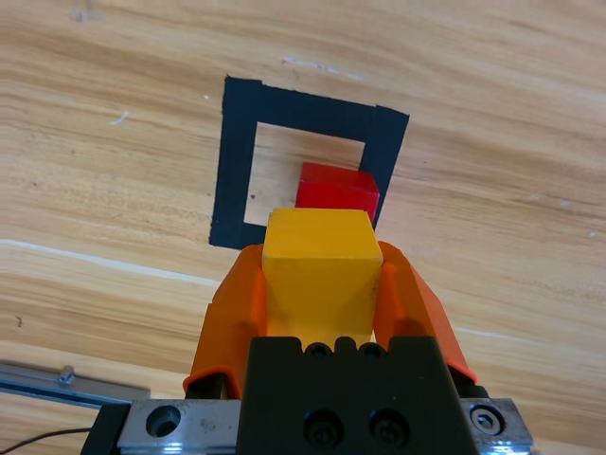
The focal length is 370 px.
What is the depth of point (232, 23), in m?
0.190
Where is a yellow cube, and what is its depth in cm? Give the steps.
Location: (323, 258)
Opposite edges: (266, 276), (378, 279)
Apparent size = √((378 − 266)² + (279 − 276)²) = 112 px
Real size ≈ 3.9 cm
Distance from the camera = focal length × real size ÷ apparent size = 370 × 3.9 ÷ 112 = 12.9 cm
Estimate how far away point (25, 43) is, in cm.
19.9
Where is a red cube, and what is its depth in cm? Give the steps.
Location: (327, 187)
Opposite edges: (300, 183), (378, 199)
Apparent size = √((378 − 300)² + (199 − 183)²) = 80 px
Real size ≈ 4.0 cm
Distance from the camera = focal length × real size ÷ apparent size = 370 × 4.0 ÷ 80 = 18.5 cm
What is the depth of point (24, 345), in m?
0.287
